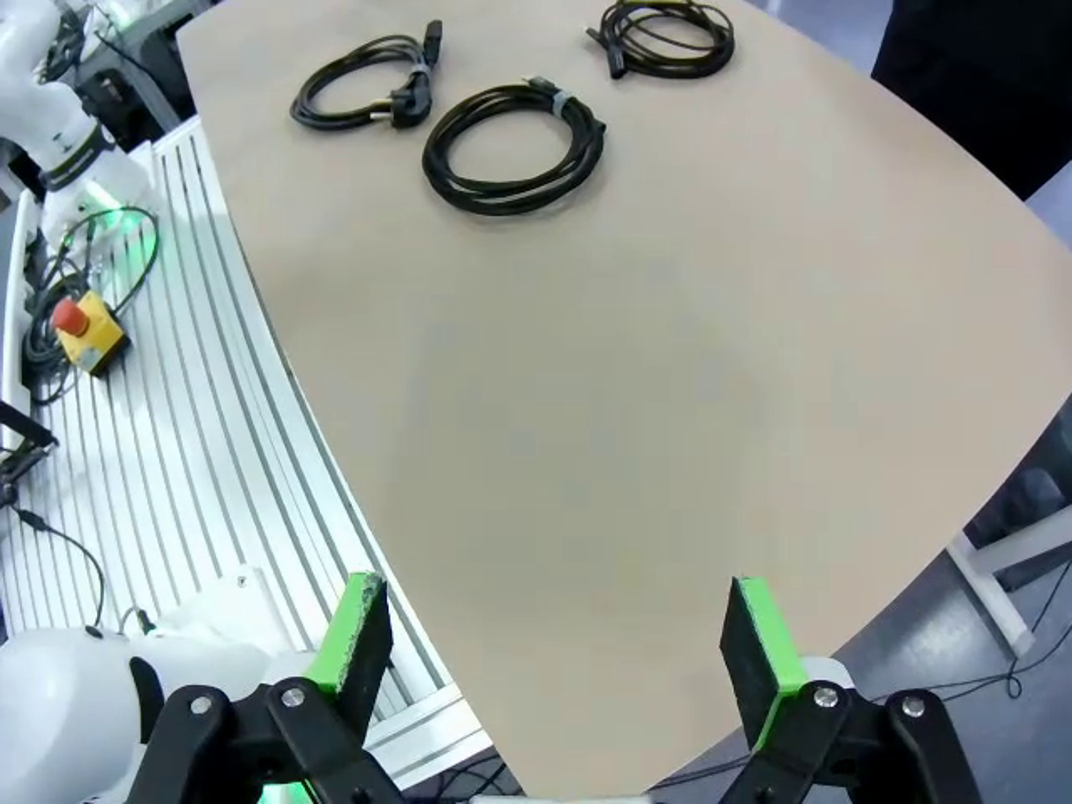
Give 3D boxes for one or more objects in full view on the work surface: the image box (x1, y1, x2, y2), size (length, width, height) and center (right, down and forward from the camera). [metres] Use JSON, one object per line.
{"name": "coiled black cable", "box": [422, 77, 606, 216], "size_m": [0.157, 0.141, 0.022], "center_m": [-0.021, -0.209, 0.467]}

